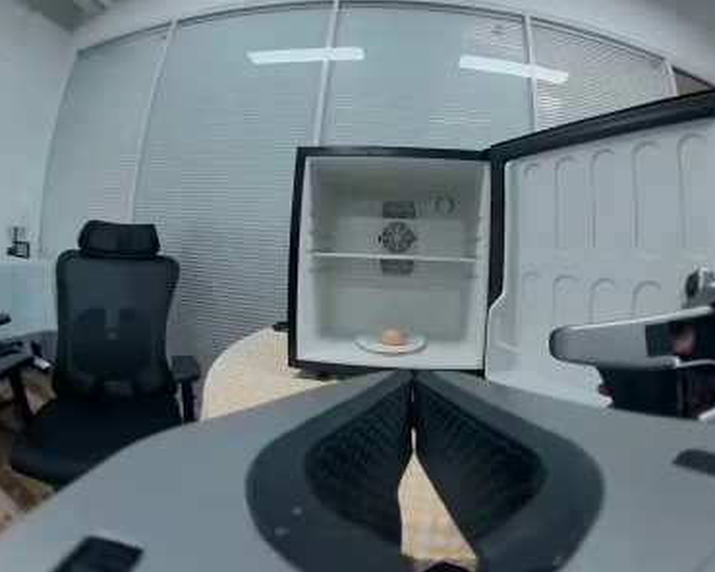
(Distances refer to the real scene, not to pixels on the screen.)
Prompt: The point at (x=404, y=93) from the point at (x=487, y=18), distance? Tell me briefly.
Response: About 0.72m.

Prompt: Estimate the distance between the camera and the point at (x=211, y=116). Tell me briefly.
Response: About 1.34m.

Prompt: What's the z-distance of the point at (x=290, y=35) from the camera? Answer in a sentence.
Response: It's 1.23m away.

